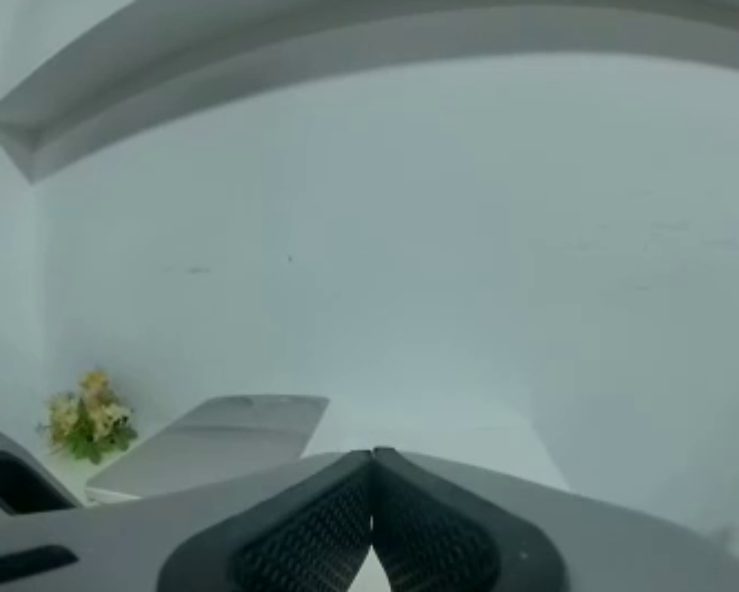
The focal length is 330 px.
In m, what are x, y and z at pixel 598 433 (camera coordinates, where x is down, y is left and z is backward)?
(0.213, -0.350, -0.437)

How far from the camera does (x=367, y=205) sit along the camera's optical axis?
1.563 feet

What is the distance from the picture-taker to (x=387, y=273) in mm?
479

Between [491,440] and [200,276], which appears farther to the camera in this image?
[200,276]

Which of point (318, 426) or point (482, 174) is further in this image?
point (482, 174)

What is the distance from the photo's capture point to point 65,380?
0.644 metres

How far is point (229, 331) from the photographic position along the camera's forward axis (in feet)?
1.762

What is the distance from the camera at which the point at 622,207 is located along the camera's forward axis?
1.333ft

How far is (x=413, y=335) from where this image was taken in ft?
1.573

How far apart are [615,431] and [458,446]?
25.8 centimetres

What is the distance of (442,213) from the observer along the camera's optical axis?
457mm

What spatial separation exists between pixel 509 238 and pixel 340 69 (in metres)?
0.366

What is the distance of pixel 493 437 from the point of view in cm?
44.1

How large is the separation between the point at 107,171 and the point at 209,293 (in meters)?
0.373

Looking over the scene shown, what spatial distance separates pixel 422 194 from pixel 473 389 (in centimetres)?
29.2

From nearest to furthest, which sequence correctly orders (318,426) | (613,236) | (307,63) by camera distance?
(318,426)
(613,236)
(307,63)

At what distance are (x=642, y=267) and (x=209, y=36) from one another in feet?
2.706

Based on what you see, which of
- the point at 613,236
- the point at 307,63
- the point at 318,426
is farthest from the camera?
the point at 307,63

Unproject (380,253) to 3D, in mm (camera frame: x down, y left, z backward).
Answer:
(-61, -16, -479)

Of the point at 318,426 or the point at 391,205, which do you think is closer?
the point at 318,426

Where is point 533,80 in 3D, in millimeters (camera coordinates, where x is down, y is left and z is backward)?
(-317, -242, -413)

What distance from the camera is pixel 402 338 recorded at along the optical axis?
483 mm

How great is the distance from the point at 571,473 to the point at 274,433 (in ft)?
1.487
